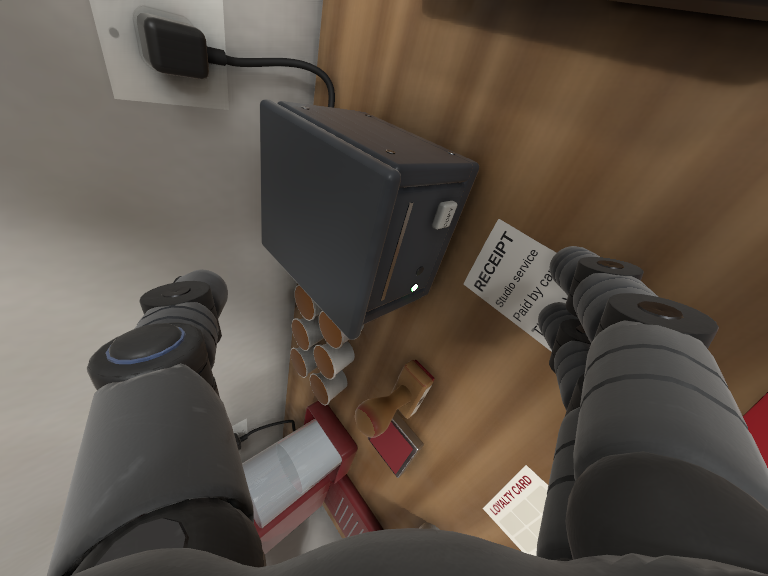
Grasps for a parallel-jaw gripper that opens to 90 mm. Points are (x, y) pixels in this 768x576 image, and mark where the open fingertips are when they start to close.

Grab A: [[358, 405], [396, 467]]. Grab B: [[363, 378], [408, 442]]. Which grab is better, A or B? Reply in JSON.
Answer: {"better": "B", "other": "misses"}

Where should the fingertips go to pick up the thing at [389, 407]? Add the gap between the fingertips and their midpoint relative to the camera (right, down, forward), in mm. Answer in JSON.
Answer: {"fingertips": [[367, 389], [404, 432]], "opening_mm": 51, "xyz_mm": [1, 113, 279]}

